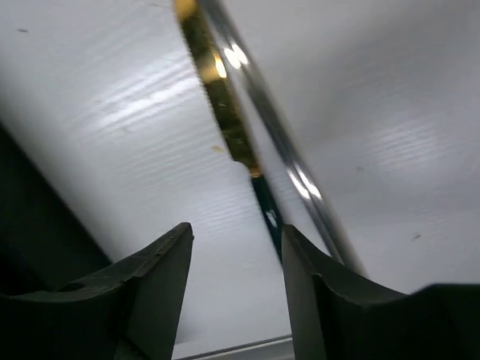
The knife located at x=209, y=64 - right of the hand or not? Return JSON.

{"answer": false}

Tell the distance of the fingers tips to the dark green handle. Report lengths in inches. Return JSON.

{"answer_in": 2.1}

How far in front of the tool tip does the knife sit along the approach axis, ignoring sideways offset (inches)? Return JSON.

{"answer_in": 3.1}

